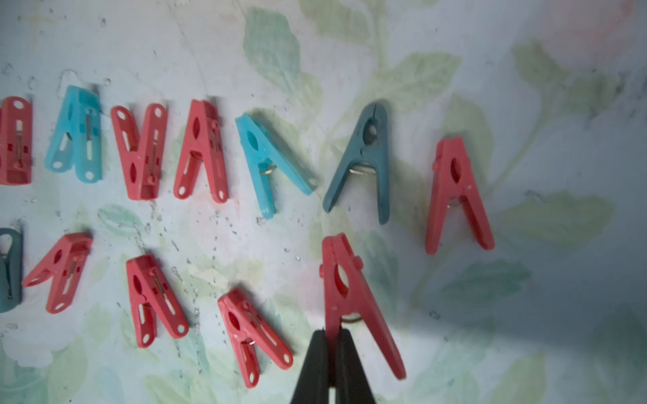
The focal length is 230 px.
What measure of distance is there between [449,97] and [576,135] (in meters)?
0.064

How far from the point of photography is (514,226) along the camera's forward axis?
12.1cm

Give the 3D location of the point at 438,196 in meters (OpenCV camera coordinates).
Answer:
(0.057, -0.006, 0.115)

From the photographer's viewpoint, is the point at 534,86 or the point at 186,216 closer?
the point at 534,86

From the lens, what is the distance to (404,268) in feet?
0.429

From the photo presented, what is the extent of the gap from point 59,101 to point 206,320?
176 mm

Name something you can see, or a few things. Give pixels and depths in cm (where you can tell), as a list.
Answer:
- red clothespin (344,290)
- table (525,104): 11.7 cm

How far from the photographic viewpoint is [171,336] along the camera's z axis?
15.7cm

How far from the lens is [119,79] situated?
0.151 metres

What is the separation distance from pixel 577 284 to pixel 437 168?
0.092m

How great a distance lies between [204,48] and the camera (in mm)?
141

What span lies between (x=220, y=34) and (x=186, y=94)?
4.0cm

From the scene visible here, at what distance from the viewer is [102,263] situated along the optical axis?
16.2cm

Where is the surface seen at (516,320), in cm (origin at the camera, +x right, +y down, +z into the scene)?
(10.4, 5.6, 12.4)

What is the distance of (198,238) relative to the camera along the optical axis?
5.88 inches

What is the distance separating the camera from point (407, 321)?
0.132m

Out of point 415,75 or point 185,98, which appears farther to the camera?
point 185,98

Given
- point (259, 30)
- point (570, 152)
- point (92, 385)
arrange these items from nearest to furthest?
1. point (570, 152)
2. point (259, 30)
3. point (92, 385)
